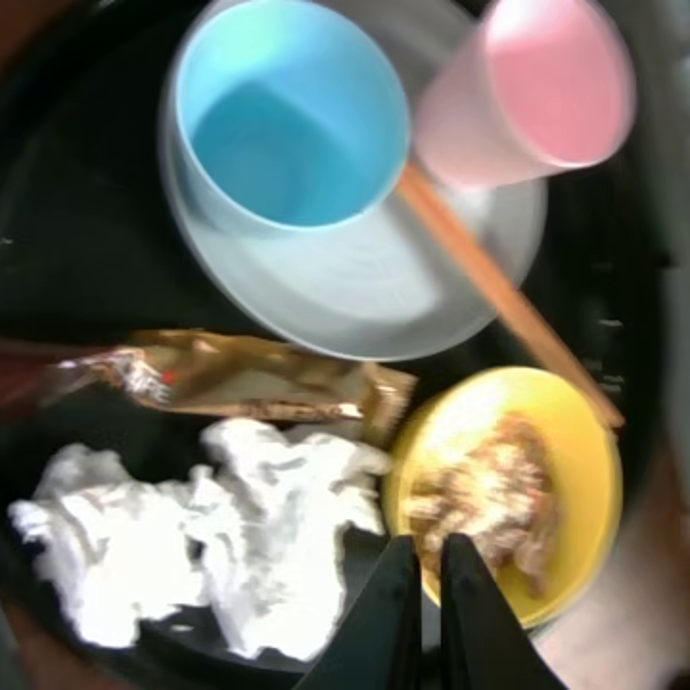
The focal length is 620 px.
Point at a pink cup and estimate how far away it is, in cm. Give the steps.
Location: (497, 140)
Edges: (426, 93), (633, 93)
Size in pixels = 633 - 426 = 207 px
True size ~ 9.4 cm
Depth = focal length * true size / size in pixels = 620 * 9.4 / 207 = 28.2 cm
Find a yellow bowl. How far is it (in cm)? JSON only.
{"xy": [514, 390], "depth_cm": 30.8}
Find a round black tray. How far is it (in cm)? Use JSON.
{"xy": [58, 265], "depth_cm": 24.5}
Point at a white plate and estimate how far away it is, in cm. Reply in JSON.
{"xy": [355, 288], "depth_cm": 30.2}
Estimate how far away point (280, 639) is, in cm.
25.6
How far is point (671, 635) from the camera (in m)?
0.41
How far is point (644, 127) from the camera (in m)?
0.37
